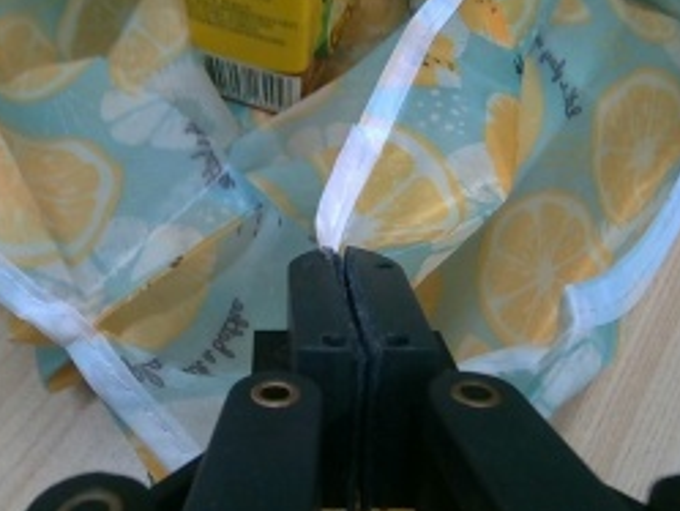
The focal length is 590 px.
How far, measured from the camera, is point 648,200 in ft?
0.59

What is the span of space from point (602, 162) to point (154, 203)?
133 mm

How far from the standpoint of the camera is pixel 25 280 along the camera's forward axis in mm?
131

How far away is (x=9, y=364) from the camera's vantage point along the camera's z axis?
0.539ft

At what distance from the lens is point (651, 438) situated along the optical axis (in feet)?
0.56

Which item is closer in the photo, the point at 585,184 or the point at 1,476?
the point at 1,476

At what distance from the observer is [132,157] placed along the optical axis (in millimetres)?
176

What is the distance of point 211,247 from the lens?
167 mm

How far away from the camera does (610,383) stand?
0.18 metres

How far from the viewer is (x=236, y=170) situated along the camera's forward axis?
0.592ft

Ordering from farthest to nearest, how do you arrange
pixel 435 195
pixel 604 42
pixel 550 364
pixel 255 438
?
pixel 604 42
pixel 550 364
pixel 435 195
pixel 255 438

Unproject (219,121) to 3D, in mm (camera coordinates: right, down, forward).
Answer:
(-39, -44, 191)

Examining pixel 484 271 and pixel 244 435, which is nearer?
pixel 244 435

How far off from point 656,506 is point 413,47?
0.11m

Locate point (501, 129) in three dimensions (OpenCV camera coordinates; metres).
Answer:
(0.042, -0.033, 0.161)

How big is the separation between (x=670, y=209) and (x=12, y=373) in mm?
196

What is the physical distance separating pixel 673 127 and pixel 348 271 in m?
0.13

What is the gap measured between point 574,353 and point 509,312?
2.1cm

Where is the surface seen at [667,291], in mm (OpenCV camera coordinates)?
(100, 11, 192)

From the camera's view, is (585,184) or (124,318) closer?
(124,318)

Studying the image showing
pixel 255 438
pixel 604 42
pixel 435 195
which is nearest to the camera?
pixel 255 438

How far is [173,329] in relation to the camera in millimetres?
160

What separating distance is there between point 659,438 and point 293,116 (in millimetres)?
140
